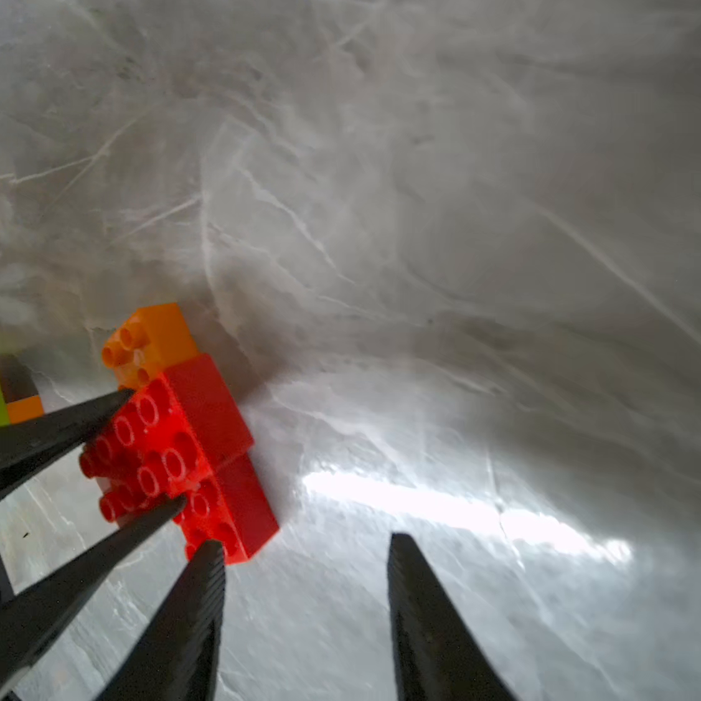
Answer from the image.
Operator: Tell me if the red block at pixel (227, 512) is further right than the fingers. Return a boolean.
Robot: False
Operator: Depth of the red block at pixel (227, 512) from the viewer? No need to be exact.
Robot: 6in
